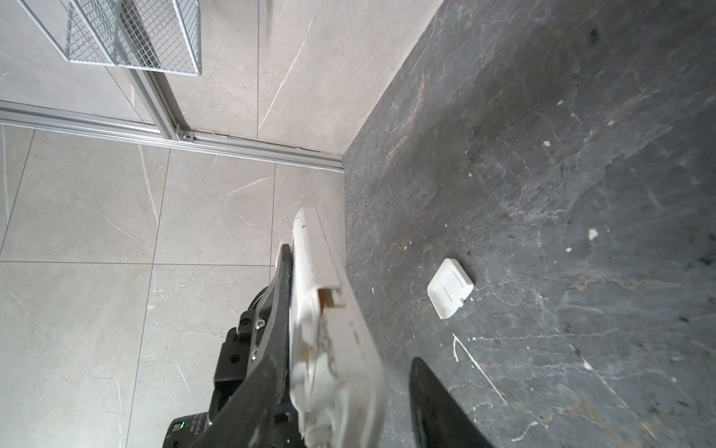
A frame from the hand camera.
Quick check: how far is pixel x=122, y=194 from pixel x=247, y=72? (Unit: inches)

About 15.5 inches, straight-line.

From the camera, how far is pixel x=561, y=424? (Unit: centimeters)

Estimated at 17.0 centimeters.

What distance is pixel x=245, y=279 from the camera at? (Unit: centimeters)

Somewhere near 60.8 centimeters.

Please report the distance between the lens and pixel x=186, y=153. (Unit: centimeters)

Pixel x=186, y=153 sits about 62.6 centimeters away.

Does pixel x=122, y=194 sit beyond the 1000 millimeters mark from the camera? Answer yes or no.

No.

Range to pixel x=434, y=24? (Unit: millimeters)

328 millimeters.

